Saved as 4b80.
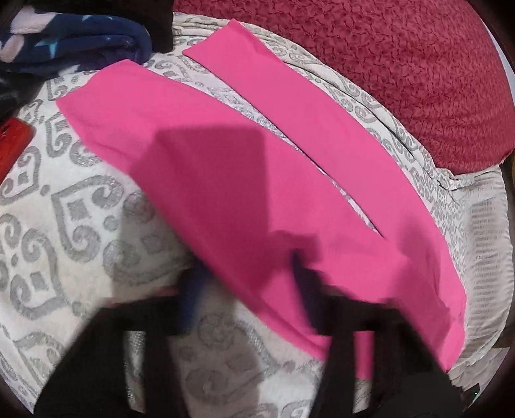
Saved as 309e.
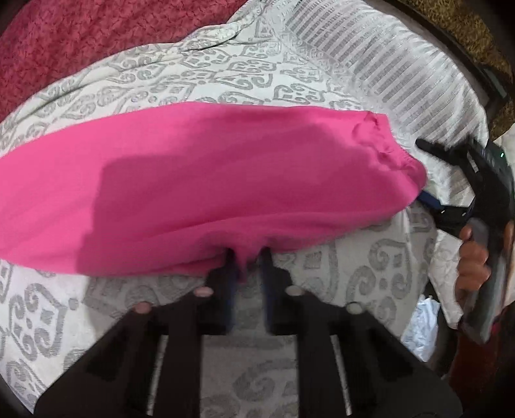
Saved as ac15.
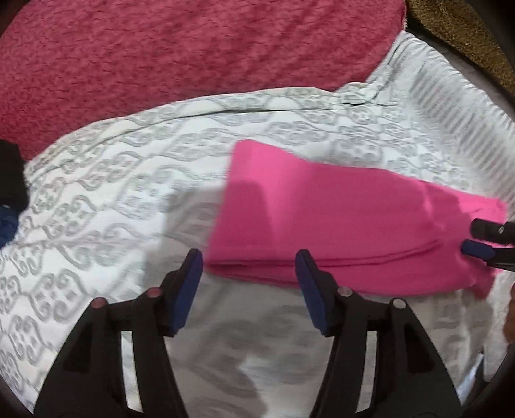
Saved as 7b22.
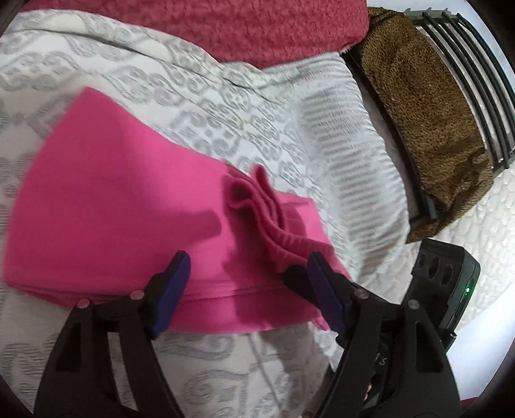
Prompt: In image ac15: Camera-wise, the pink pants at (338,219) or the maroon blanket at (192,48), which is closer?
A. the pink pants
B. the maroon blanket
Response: A

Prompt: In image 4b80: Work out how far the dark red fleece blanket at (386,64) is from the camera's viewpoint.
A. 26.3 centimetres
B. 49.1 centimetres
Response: A

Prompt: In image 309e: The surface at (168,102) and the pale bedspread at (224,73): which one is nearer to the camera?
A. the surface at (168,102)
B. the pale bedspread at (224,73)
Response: A

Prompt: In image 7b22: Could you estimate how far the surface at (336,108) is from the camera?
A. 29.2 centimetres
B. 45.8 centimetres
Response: B

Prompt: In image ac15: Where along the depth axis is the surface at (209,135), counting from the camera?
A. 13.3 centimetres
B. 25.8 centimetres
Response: B

